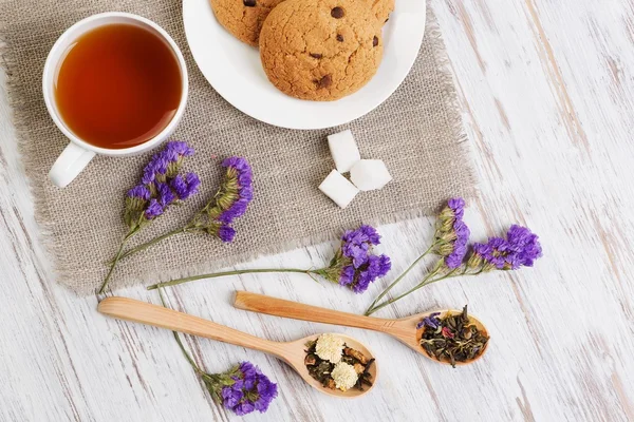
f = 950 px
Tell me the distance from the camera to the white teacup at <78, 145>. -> around 542 mm
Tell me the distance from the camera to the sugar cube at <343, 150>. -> around 600 mm
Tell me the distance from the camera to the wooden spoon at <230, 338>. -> around 597 mm
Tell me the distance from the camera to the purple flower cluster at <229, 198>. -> around 586 mm
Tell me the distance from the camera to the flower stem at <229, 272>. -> around 602 mm
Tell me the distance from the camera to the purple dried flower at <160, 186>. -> around 589 mm
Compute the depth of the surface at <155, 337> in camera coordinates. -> around 607 mm
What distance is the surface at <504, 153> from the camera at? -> around 626 mm
